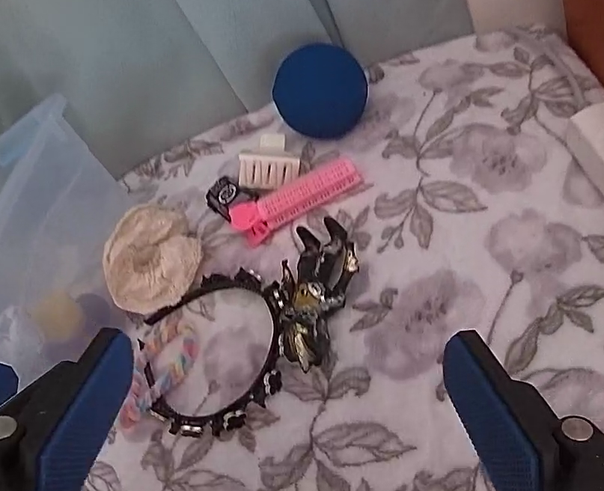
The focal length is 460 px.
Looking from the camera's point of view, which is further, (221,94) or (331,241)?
(221,94)

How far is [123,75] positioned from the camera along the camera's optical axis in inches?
15.88

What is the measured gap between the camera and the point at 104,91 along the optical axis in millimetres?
413

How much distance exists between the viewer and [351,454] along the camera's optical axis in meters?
0.24

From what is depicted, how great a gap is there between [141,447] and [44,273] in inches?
5.83

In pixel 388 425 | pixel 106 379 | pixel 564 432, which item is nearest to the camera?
pixel 564 432

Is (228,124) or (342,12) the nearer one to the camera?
(342,12)

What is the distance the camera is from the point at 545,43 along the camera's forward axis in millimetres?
344

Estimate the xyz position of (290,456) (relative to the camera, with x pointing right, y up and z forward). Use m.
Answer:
(-0.006, -0.125, 0.251)

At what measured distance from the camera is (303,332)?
0.864 feet

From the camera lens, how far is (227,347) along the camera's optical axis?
31.8 centimetres

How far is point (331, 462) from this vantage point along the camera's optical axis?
23.8 centimetres

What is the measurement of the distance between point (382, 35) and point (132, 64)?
0.785 feet

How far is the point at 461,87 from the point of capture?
360mm

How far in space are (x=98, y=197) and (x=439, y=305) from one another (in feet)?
1.01

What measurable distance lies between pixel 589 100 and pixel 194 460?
381mm

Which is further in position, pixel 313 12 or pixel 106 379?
pixel 313 12

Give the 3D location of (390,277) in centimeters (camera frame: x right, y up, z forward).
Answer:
(5.7, -2.1, 29.2)

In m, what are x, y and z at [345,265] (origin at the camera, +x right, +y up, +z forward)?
(0.028, -0.013, 0.296)

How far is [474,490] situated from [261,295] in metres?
0.19

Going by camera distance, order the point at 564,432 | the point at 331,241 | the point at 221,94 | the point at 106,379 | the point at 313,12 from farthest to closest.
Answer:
the point at 221,94
the point at 313,12
the point at 331,241
the point at 106,379
the point at 564,432

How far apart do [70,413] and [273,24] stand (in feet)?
1.19

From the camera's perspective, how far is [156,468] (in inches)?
11.13
